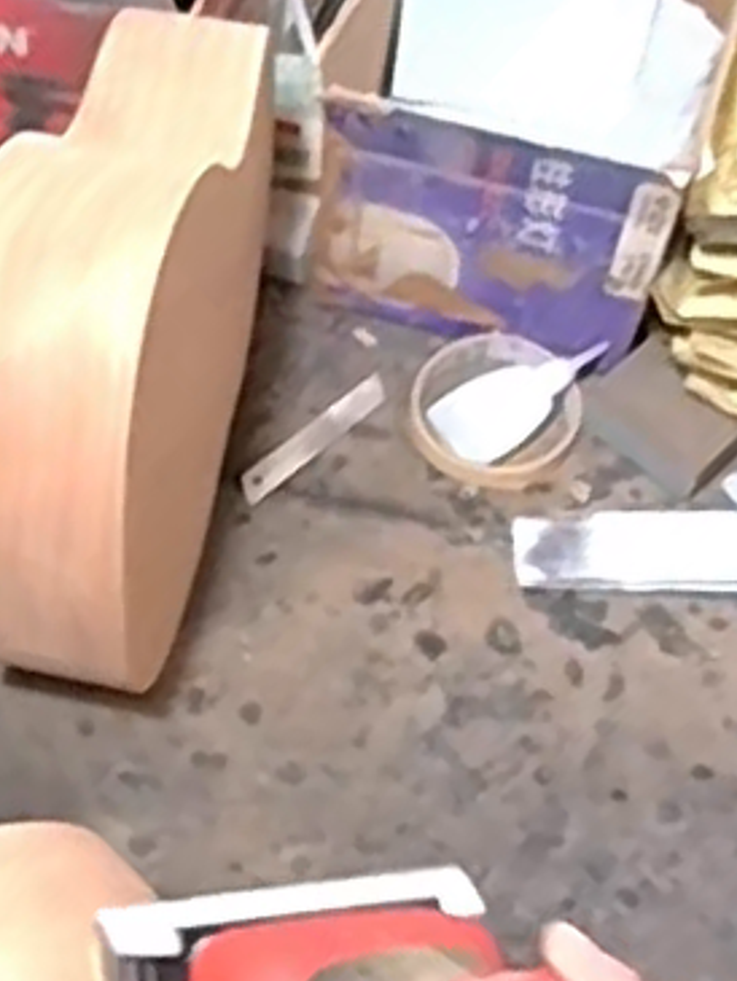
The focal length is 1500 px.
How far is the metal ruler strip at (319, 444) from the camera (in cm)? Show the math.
Edge pixels: (242, 496), (384, 385)
Real size ≈ 9.3 cm
Apparent size = √((384 − 242)² + (496 − 385)²) = 180 px
Distance = focal length × real size ÷ apparent size = 1500 × 9.3 ÷ 180 = 77.5 cm
